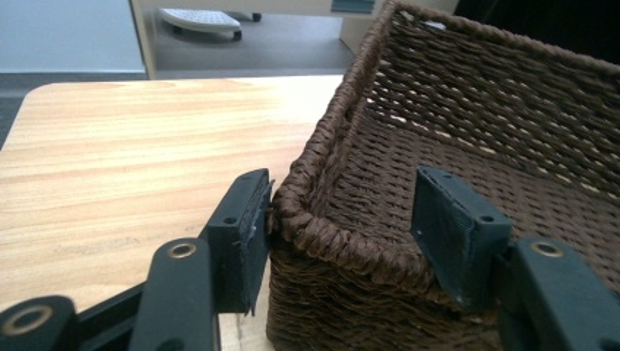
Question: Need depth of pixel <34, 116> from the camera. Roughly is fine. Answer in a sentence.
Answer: Its depth is about 279 mm.

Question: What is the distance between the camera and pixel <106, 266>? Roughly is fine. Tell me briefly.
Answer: Close to 196 mm.

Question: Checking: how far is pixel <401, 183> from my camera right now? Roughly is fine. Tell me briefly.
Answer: 272 mm from the camera.

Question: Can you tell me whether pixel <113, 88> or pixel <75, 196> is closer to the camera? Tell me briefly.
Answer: Should be pixel <75, 196>.

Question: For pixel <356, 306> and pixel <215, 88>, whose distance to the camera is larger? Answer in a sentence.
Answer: Pixel <215, 88> is the more distant one.

